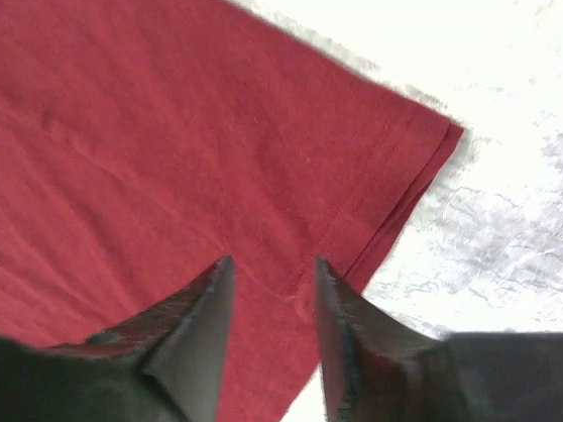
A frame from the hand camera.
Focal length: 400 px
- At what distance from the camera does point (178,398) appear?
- 3.0 in
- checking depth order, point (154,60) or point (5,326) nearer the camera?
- point (154,60)
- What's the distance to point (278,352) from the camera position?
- 9.9 in
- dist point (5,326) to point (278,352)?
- 10.2 in
